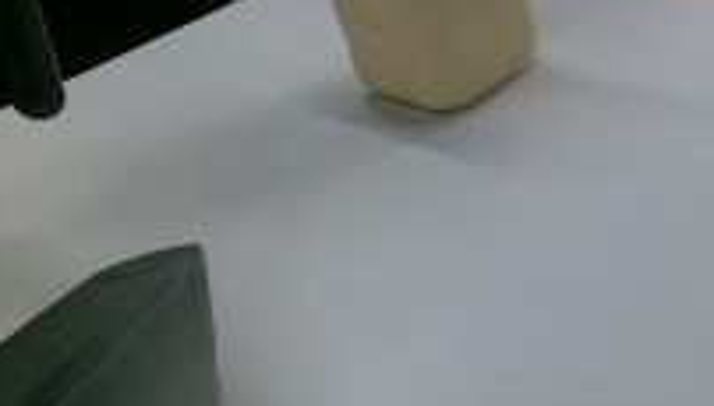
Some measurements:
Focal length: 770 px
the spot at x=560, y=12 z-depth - 452 millimetres
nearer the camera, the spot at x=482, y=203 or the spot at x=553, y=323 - The spot at x=553, y=323
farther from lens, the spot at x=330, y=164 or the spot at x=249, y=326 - The spot at x=330, y=164
